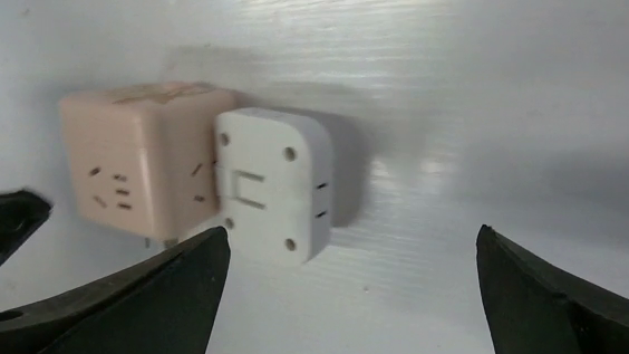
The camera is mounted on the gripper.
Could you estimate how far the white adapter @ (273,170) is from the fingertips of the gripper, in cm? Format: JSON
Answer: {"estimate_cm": 5.0}
